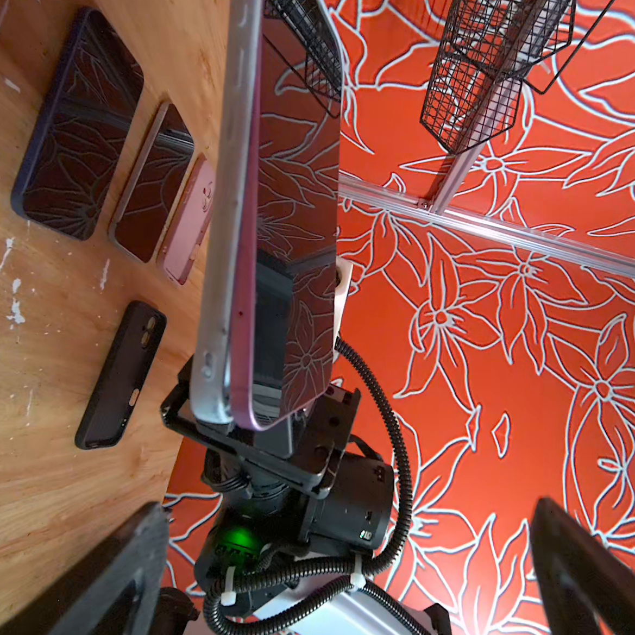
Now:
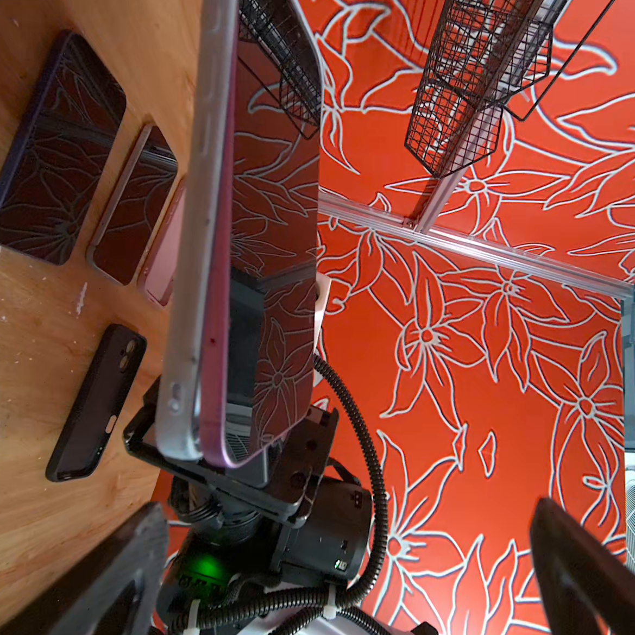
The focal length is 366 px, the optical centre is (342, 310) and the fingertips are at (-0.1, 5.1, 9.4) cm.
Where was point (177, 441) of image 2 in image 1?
[209, 406]
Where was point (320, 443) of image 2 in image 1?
[342, 420]
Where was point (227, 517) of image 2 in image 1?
[256, 489]
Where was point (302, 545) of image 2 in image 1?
[328, 516]
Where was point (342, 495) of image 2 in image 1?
[365, 469]
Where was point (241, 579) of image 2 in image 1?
[272, 549]
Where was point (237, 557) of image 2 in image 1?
[267, 528]
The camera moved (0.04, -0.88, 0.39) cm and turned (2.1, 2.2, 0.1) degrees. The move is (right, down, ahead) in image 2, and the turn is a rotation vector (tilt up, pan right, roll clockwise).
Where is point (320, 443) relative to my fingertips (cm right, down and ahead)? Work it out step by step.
Same point in image 1: (342, 420)
Lens distortion: small, but non-square pixels can throw off triangulation
Depth by eye ~ 20.3 cm
Right of the camera ~ -1.3 cm
Down from the camera ~ 6.9 cm
From the fingertips = (right, down, depth) - fingertips = (-1.3, 6.9, 20.3) - (-0.1, 5.1, 9.4) = (-1.2, 1.8, 10.9) cm
Would the fingertips close on that exact spot? no
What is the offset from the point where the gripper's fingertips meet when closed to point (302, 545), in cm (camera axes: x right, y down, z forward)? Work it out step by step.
Same point in image 1: (328, 516)
Lens distortion: small, but non-square pixels can throw off triangulation
Depth by eye ~ 23.7 cm
Right of the camera ~ -2.7 cm
Down from the camera ~ 14.3 cm
From the fingertips = (right, down, depth) - fingertips = (-2.7, 14.3, 23.7) - (-0.1, 5.1, 9.4) = (-2.6, 9.2, 14.3) cm
Would the fingertips close on that exact spot? no
